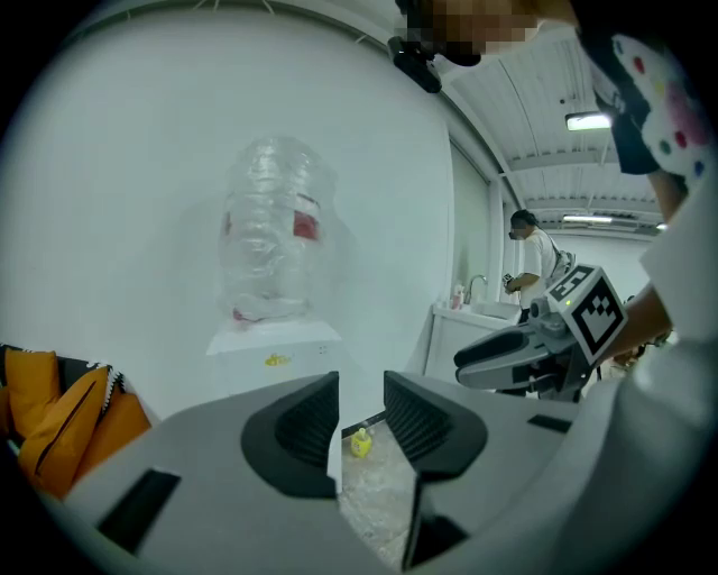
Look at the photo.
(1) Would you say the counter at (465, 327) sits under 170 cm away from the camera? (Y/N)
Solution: Y.
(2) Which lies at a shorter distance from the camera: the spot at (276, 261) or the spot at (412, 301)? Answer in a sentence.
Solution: The spot at (276, 261) is nearer the lens.
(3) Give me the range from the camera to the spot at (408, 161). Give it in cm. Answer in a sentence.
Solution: The depth is 85.8 cm.
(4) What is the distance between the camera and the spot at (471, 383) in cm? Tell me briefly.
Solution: Maybe 15.1 cm.
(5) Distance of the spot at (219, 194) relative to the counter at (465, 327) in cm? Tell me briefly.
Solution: About 132.9 cm.
